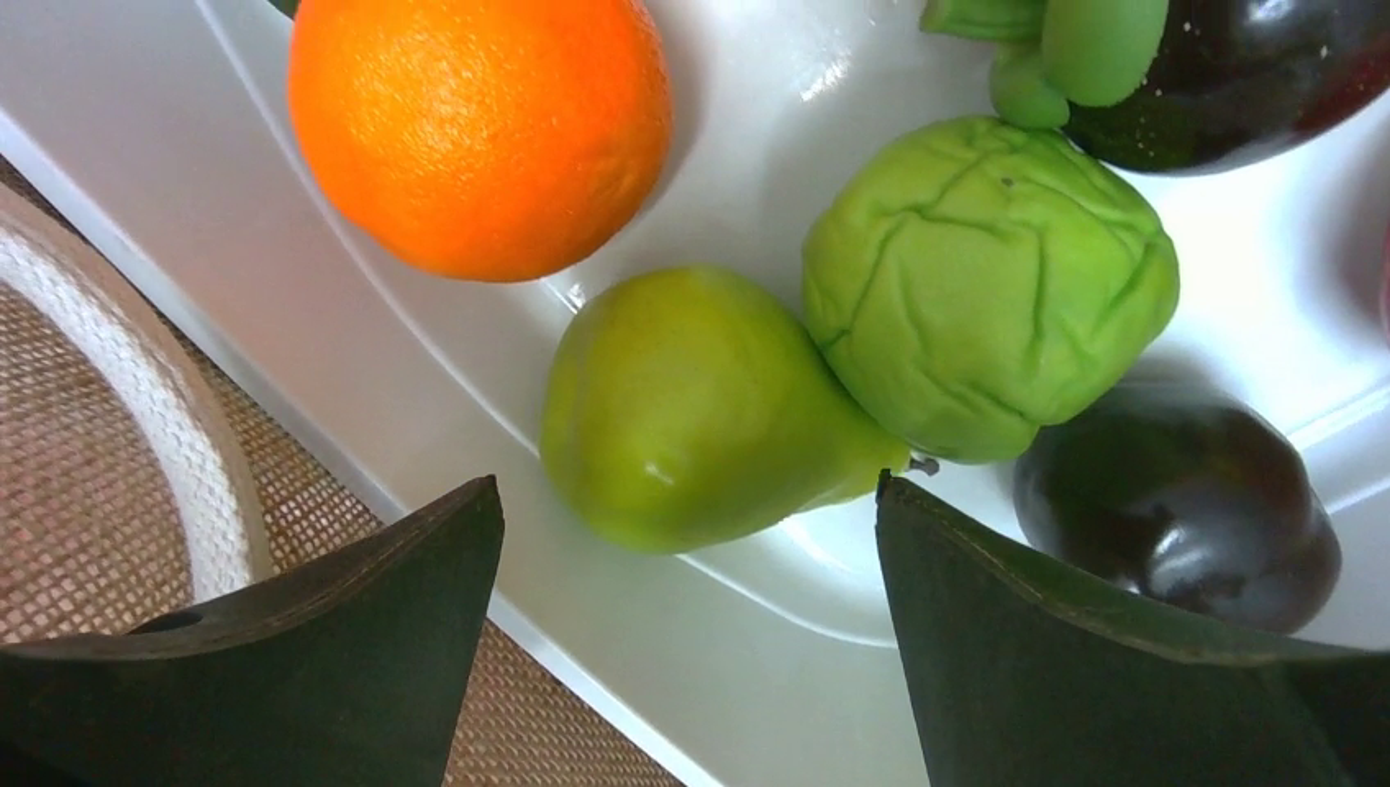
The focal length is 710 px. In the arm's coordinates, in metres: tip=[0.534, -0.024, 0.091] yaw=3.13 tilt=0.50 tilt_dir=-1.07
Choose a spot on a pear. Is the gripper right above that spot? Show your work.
Pear: at (646, 436)
Spot straight below the gripper: (687, 490)
Gap right in the image ≈ -0.009 m
Gap up in the image ≈ 0.012 m
Image right, in the arm's axes = (cos(yaw), sin(yaw)) = (cos(3.13), sin(3.13)) = (-1.000, 0.012)
Image up, in the arm's axes = (-sin(yaw), cos(yaw)) = (-0.012, -1.000)
Move = gap right × image right + gap up × image up = -0.009 × (-1.000, 0.012) + 0.012 × (-0.012, -1.000) = (0.009, -0.012) m
Goal = tip + move = (0.534, -0.024) + (0.009, -0.012) = (0.543, -0.036) m
Length of the move = √(0.009² + (-0.012)²) = 0.015 m
Lined up (within 0.02 m)? 0.015 < 0.02, so yes
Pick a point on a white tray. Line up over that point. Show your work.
White tray: at (410, 359)
Spot straight below the gripper: (687, 490)
Gap right in the image ≈ -0.076 m
Gap up in the image ≈ 0.015 m
Image right, in the arm's axes = (cos(yaw), sin(yaw)) = (cos(3.13), sin(3.13)) = (-1.000, 0.012)
Image up, in the arm's axes = (-sin(yaw), cos(yaw)) = (-0.012, -1.000)
Move = gap right × image right + gap up × image up = -0.076 × (-1.000, 0.012) + 0.015 × (-0.012, -1.000) = (0.076, -0.016) m
Goal = tip + move = (0.534, -0.024) + (0.076, -0.016) = (0.610, -0.040) m
Length of the move = √(0.076² + (-0.016)²) = 0.078 m
Already lined up (within 0.02 m)? 0.078 ≥ 0.02, so no
